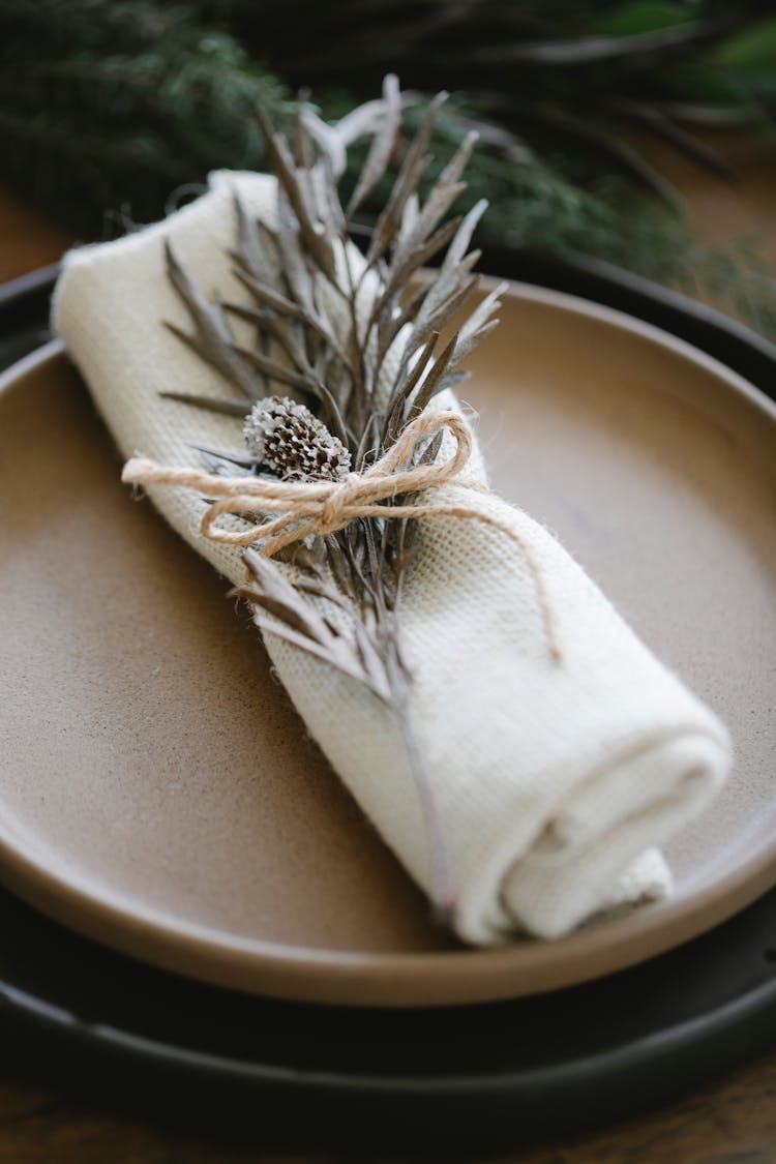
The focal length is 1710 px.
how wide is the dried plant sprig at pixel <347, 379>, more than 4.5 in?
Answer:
no
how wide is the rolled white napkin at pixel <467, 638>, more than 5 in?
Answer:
no
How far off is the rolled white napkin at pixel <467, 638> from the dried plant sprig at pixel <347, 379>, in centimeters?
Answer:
9.6 cm
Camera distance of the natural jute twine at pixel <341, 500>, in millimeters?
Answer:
359 mm
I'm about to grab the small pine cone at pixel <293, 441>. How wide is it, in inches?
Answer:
0.6 in
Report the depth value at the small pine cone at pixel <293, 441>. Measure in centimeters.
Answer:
38.1 cm
